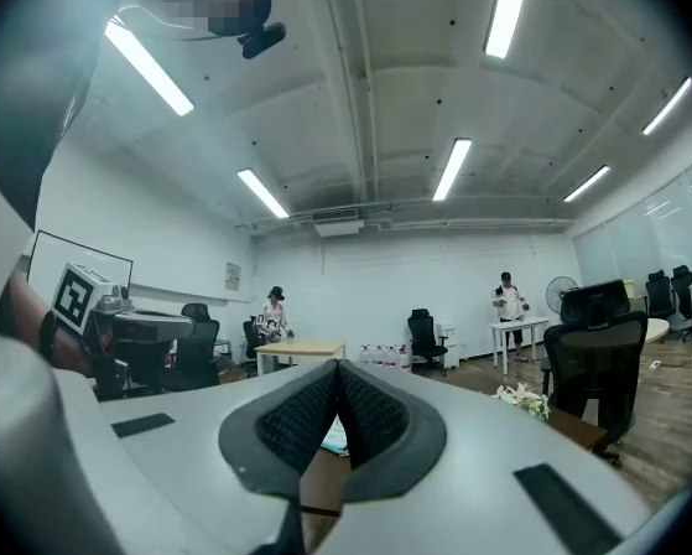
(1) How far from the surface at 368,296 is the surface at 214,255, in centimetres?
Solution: 316.7 cm
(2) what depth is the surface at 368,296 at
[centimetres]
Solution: 381.9 cm
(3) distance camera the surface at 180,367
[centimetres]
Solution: 127.6 cm
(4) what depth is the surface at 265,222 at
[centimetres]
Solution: 380.5 cm
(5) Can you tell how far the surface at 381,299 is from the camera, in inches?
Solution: 148.5 in
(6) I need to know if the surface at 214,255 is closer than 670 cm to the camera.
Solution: yep
